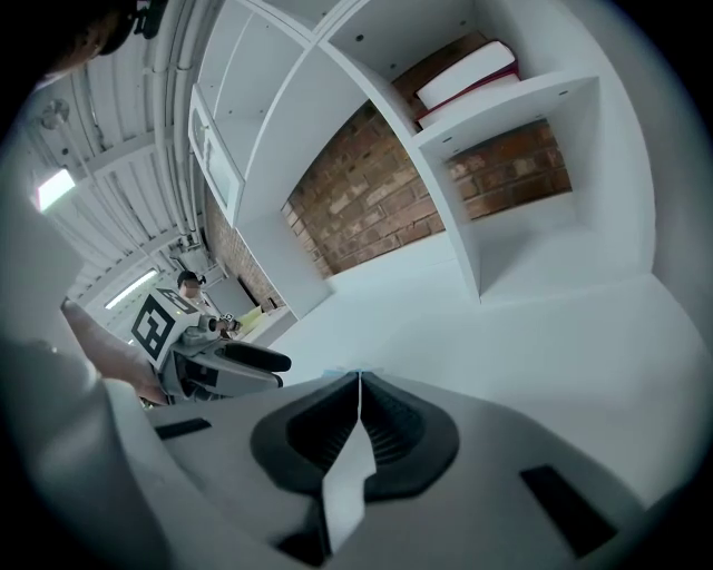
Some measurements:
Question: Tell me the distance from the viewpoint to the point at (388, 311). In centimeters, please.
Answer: 38.4 centimeters

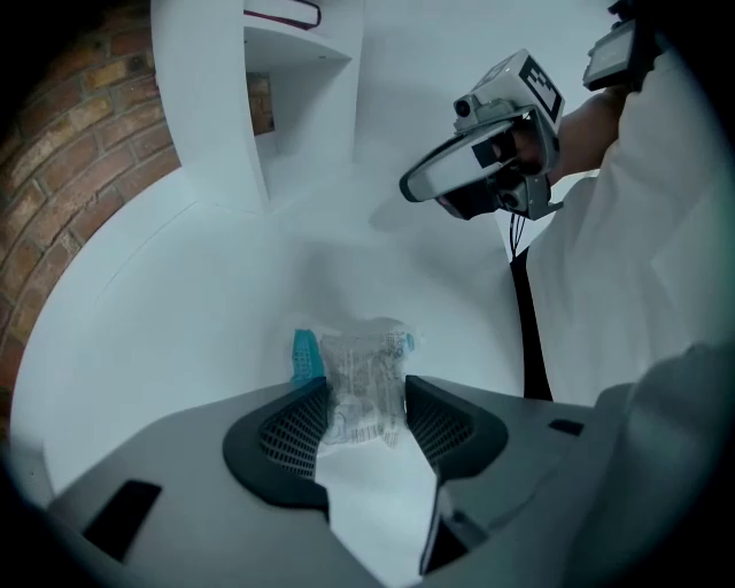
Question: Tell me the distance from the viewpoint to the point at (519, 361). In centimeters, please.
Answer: 13.5 centimeters

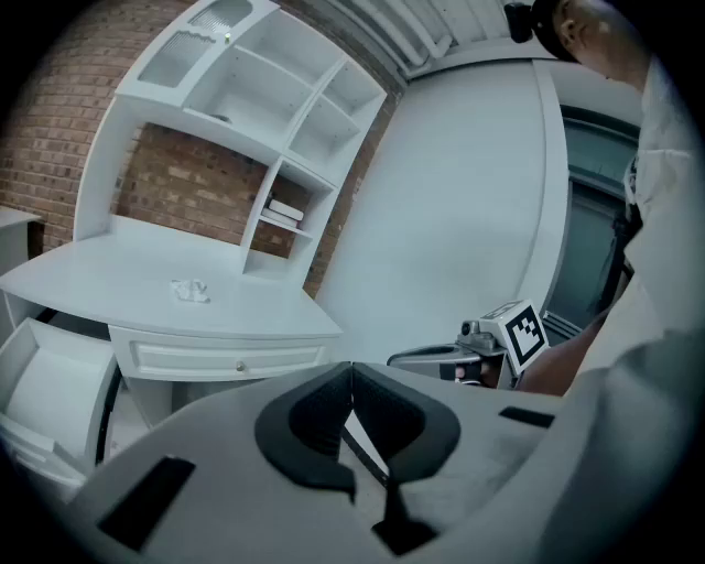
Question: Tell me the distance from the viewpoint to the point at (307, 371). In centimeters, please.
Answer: 8.7 centimeters

